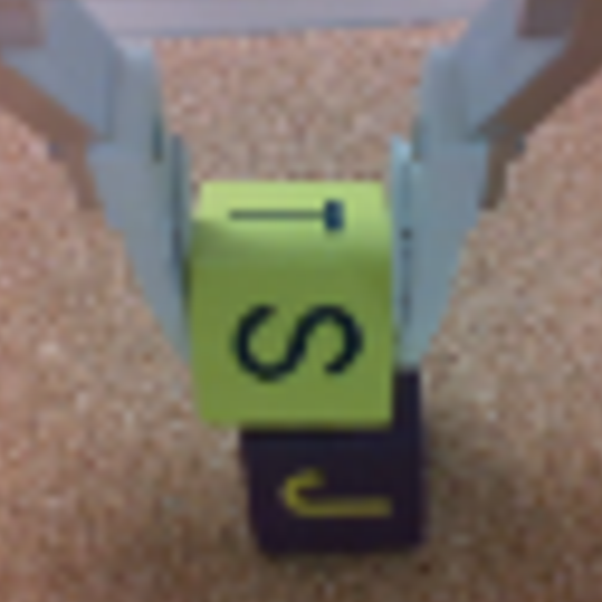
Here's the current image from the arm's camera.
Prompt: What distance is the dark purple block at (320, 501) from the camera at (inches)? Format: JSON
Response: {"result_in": 7.8}

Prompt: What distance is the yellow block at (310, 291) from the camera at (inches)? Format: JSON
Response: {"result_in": 7.0}

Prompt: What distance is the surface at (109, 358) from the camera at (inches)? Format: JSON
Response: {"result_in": 10.3}

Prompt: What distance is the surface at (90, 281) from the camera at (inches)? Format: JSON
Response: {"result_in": 11.2}

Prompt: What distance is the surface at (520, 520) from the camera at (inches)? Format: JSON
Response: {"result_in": 8.4}

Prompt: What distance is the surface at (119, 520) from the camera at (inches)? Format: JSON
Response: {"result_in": 8.8}

